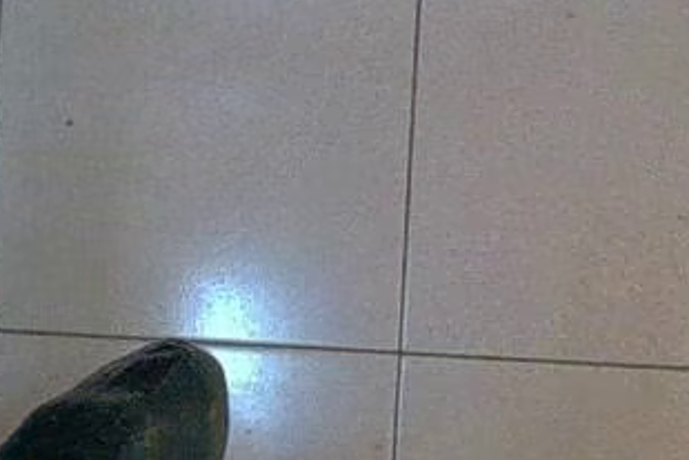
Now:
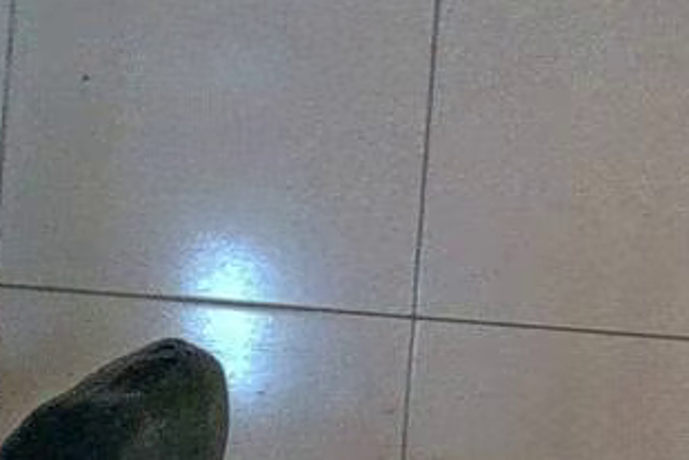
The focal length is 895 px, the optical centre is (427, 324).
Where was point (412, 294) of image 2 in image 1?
[398, 329]
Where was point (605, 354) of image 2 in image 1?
[593, 384]
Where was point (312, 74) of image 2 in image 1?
[294, 113]
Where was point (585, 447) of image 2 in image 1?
out of view
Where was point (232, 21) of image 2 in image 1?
[214, 62]
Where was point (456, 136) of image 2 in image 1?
[439, 171]
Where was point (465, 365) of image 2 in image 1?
[453, 399]
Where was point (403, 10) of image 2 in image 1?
[383, 47]
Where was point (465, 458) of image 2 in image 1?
out of view
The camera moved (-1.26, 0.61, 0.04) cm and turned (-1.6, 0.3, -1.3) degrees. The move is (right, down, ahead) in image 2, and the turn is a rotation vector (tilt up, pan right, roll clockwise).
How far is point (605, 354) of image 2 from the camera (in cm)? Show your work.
Match in image 1: (593, 384)
Lens distortion: small
Without the rotation = (593, 384) rotated by (1.6, -0.3, 1.3) degrees = (587, 363)
Parallax in x = 587 − 605 = -18 px
Pixels from centre = 587 − 427 = 160 px
Depth = (focal length × move right − pixels from centre × move ahead) ÷ parallax = (895 × (-1.26) − 160 × 0.04) ÷ (-18) = (-1127.7 − 6.4) ÷ (-18) = -1134.1 ÷ (-18) = 63.0 cm
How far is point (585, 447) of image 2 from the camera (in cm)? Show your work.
Match in image 1: out of view, so can't triangulate
Depth ≈ 64.9 cm
